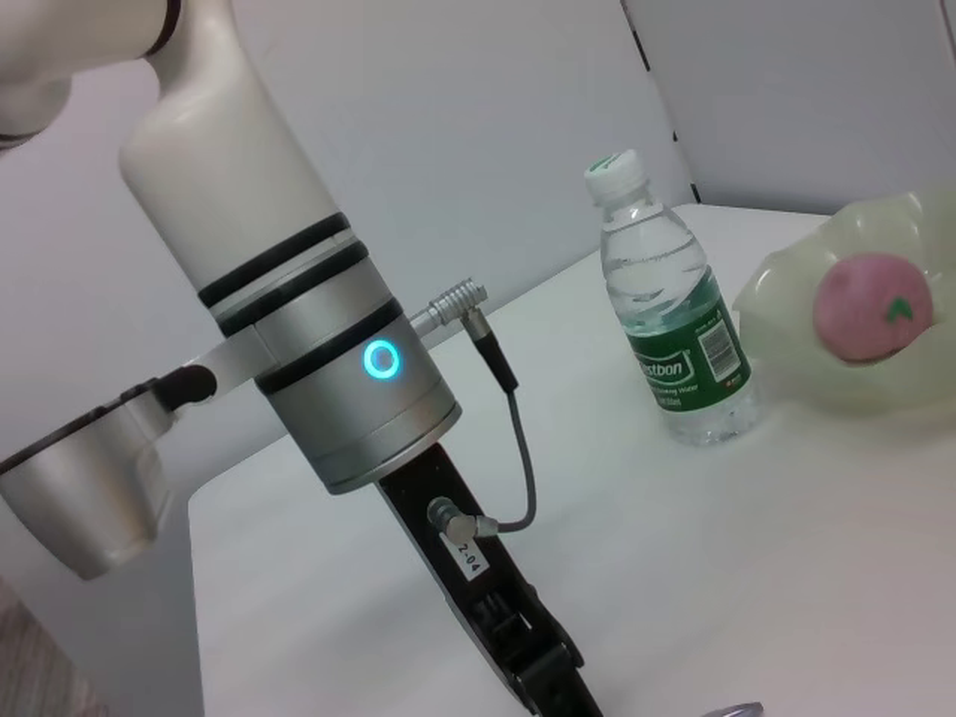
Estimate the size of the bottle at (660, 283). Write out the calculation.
Actual size ≈ 18.2 cm
Opposite edges: (606, 159), (728, 438)
Size in the image = √((728 − 606)² + (438 − 159)²) = 305 px
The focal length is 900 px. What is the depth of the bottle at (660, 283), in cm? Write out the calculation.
Depth = focal length × actual size / size in the image = 900 × 18.2 / 305 = 53.7 cm
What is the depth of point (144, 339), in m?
0.856
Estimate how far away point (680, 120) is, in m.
0.940
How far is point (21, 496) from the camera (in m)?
0.297
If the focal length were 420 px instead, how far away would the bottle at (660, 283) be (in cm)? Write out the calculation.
Depth = focal length × actual size / size in the image = 420 × 18.2 / 305 = 25.1 cm
